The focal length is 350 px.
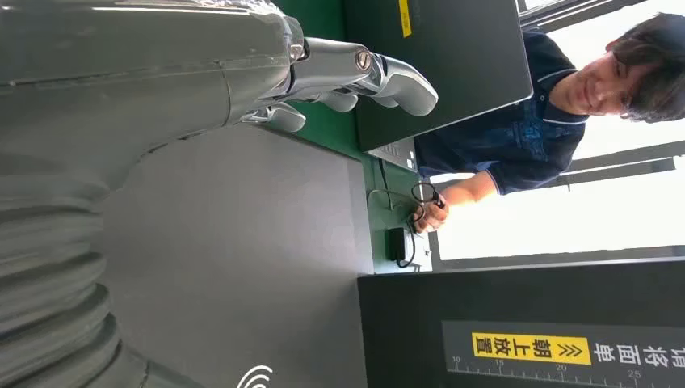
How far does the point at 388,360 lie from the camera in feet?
1.259

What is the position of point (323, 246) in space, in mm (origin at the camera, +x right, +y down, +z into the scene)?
(-22, 51, 360)

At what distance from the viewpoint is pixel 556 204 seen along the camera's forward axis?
104.04 inches

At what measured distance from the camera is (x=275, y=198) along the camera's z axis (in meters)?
0.303

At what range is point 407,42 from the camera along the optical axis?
1.604 feet

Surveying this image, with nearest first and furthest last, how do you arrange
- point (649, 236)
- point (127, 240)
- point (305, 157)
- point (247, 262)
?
1. point (127, 240)
2. point (247, 262)
3. point (305, 157)
4. point (649, 236)

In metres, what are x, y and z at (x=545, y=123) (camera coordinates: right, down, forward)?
(0.603, -0.222, 1.037)

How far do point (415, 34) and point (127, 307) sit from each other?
18.33 inches

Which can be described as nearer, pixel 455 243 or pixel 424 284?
pixel 424 284

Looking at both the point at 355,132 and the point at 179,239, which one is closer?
the point at 179,239

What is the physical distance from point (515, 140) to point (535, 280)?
867mm

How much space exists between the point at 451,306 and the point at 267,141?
244mm

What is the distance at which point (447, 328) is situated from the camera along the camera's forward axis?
0.353 meters

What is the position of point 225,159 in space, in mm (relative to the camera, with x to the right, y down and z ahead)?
(-88, -28, 258)

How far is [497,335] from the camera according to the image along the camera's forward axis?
32.9 centimetres

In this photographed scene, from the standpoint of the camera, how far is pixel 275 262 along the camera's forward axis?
288mm

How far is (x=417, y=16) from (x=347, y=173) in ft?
0.804

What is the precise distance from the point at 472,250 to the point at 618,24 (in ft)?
6.471

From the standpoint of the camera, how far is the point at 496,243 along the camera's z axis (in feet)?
9.231

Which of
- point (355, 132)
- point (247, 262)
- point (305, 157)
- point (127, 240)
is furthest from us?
point (355, 132)

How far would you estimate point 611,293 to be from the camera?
28.8cm

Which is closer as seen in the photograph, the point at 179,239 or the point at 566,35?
the point at 179,239

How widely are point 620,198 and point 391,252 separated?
8.729 ft
